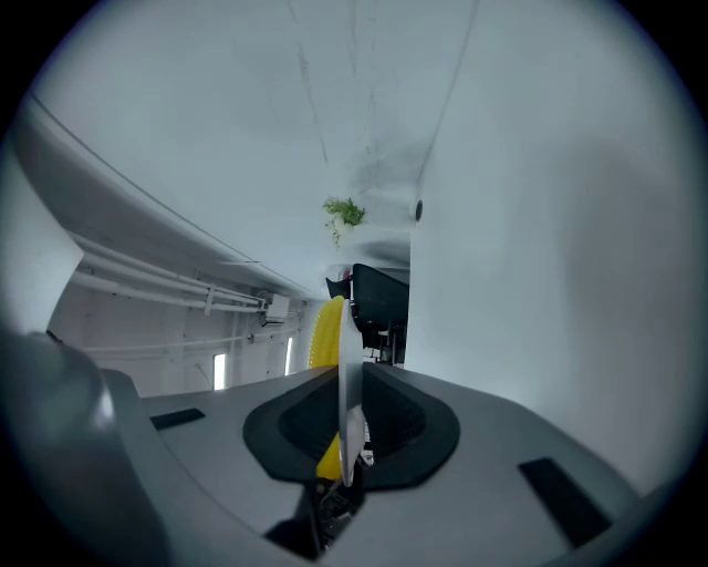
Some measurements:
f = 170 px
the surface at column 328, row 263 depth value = 1.61 m
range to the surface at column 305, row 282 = 2.78 m
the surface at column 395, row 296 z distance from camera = 1.22 m
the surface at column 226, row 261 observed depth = 1.89 m
